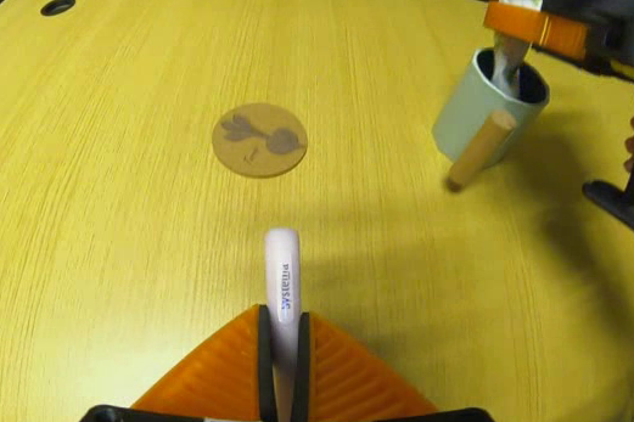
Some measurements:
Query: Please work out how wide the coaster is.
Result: Roughly 3.2 in
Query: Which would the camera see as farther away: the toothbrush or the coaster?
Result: The coaster
